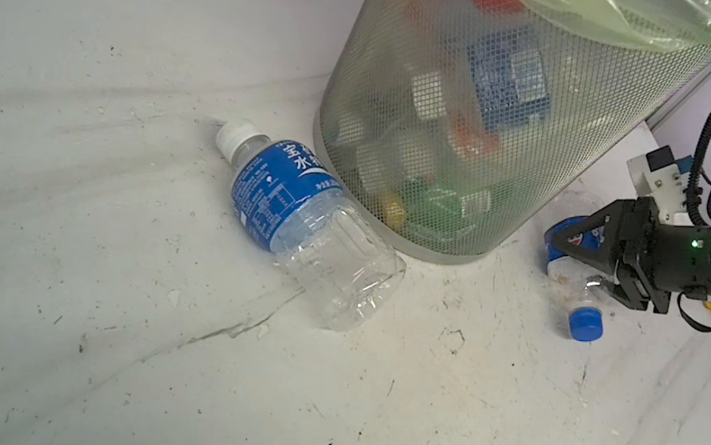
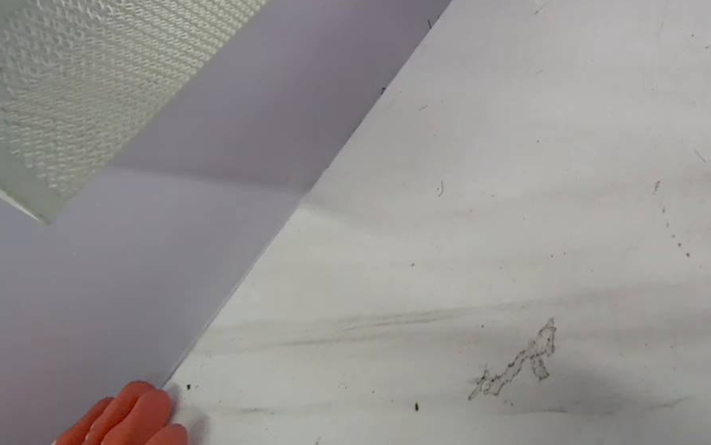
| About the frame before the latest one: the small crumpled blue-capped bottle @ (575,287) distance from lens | 50 cm. |
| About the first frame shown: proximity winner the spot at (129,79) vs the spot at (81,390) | The spot at (81,390). |
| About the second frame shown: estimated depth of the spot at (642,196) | 24 cm. |
